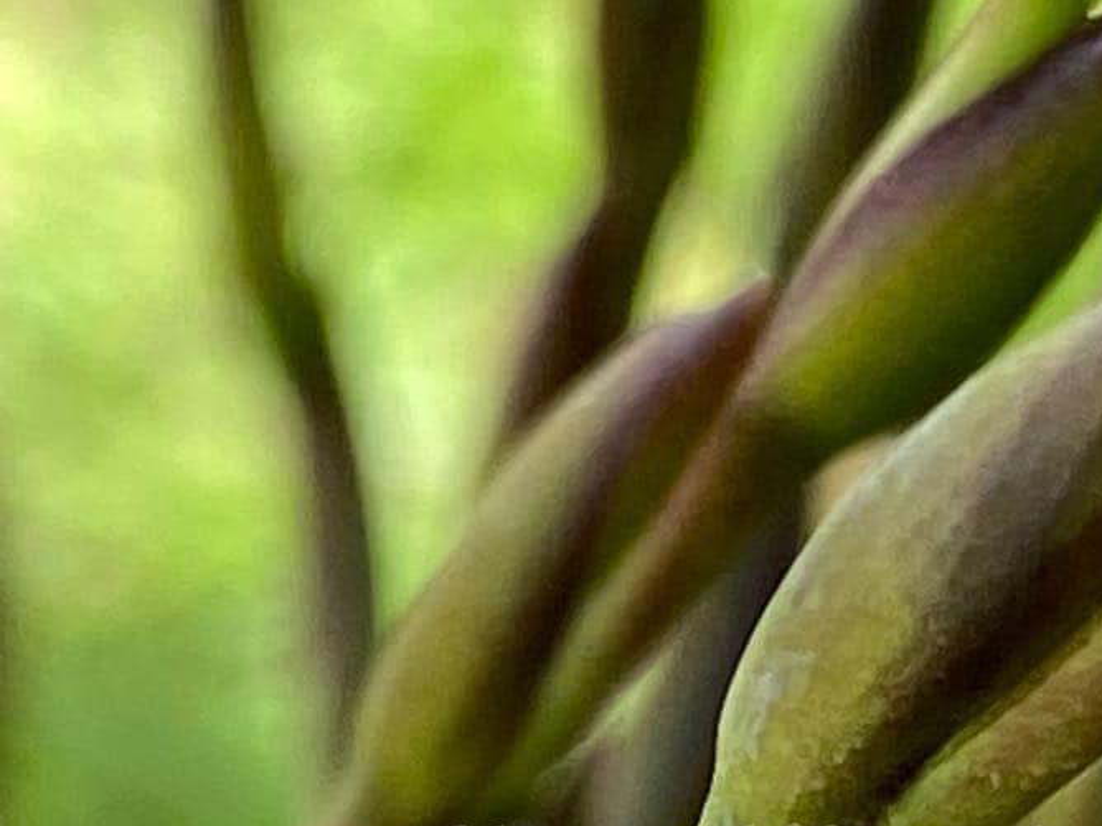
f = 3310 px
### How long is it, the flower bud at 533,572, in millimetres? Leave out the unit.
20

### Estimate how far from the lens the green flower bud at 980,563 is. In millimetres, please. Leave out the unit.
85

